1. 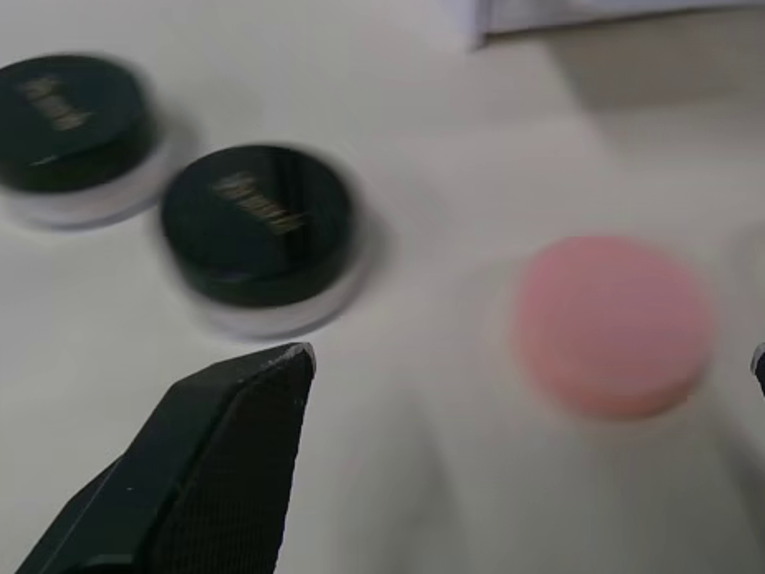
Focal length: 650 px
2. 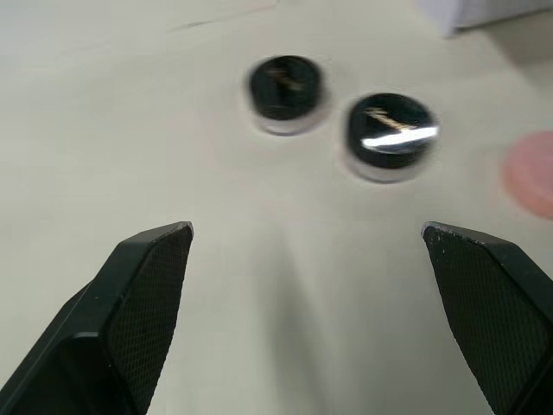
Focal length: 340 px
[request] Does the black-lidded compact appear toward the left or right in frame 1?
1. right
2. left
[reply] 2.
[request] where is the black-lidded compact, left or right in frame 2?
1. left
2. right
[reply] 2.
